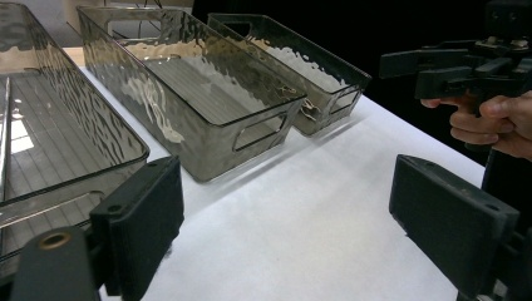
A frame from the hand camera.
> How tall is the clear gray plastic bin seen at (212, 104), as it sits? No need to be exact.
~8 cm
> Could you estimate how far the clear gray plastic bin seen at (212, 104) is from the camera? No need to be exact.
~39 cm
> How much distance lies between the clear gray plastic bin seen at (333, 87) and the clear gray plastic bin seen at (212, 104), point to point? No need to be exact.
~24 cm
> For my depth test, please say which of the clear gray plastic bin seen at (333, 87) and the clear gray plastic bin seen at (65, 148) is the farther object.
the clear gray plastic bin seen at (333, 87)
